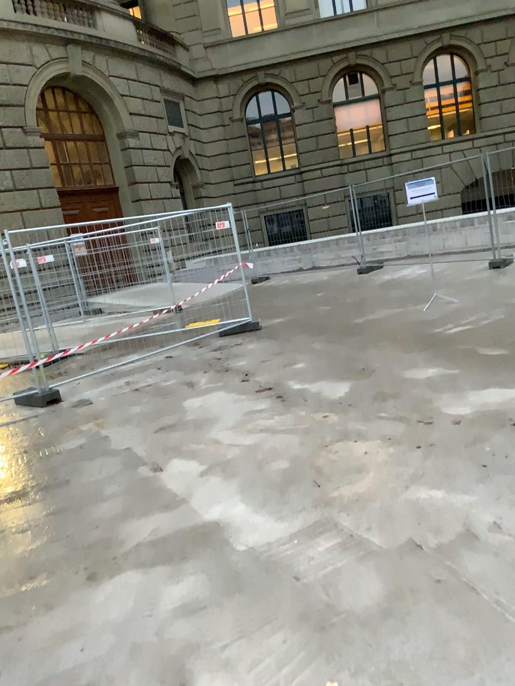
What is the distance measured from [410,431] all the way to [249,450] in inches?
43.1

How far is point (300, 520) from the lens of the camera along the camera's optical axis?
9.43 ft

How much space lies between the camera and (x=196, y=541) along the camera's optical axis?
2.84m

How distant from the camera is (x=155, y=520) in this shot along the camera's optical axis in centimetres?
315

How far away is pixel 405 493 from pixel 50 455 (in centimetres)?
288

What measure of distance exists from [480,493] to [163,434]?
8.43ft

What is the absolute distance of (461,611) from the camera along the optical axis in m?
2.03

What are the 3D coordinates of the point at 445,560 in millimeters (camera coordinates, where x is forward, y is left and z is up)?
(2332, -774, -921)

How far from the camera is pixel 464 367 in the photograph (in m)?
4.96

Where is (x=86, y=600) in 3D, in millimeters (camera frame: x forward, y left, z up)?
(2504, 750, -1166)

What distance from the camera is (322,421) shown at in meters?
4.29

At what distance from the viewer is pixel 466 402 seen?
4.07m

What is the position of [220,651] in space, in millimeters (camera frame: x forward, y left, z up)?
(2035, 130, -1130)

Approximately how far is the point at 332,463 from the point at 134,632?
5.34 ft

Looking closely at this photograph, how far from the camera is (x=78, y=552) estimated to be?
9.68 feet

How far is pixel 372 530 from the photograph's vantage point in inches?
105

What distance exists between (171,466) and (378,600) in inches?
79.2
